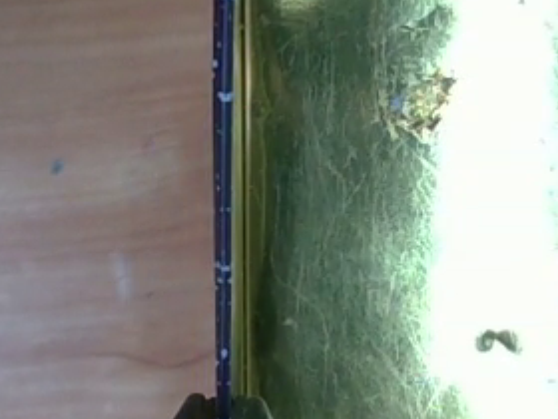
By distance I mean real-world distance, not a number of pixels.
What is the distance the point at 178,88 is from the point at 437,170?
6.3 centimetres

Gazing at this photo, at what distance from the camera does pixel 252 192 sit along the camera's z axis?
0.547 ft

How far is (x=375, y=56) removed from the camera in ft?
0.540

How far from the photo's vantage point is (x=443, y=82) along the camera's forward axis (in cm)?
16.5

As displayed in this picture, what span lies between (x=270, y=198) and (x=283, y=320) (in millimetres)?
24

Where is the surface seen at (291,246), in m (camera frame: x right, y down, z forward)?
(0.002, 0.007, 0.167)

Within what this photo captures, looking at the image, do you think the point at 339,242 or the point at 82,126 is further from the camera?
the point at 82,126

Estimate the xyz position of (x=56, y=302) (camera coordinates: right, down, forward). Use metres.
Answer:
(-0.052, 0.022, 0.198)

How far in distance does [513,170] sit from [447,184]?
0.013 metres

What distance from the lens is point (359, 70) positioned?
0.165m

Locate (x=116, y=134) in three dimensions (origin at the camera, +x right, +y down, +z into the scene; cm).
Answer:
(-3.6, -1.6, 19.5)

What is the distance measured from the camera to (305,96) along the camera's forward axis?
165 millimetres

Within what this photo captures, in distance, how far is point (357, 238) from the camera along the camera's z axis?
0.548 feet

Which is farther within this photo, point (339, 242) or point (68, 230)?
point (68, 230)

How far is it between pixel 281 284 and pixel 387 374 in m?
0.028

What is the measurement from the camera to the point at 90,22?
0.192m

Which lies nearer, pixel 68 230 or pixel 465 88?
pixel 465 88

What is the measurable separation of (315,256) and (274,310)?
0.044 feet

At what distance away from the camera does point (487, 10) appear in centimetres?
16.6

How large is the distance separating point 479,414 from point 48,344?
3.90 inches

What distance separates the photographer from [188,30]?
0.193 metres
